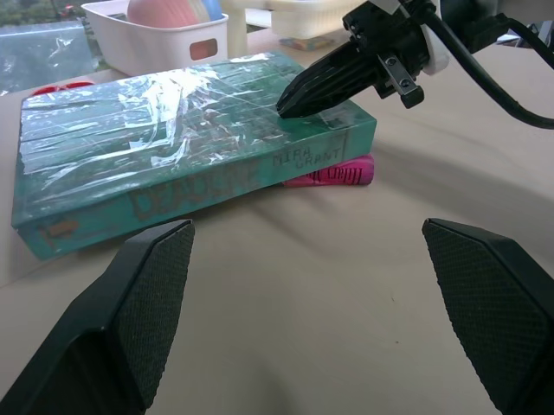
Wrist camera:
Distance of the point at (519, 31) from the lens? Give it in metres.
approximately 0.223 meters
What distance separates the point at (126, 194) from the camera? Give it in metres.
approximately 0.197 meters
Need to know the nearer one: the point at (244, 144) or the point at (296, 193).
the point at (244, 144)
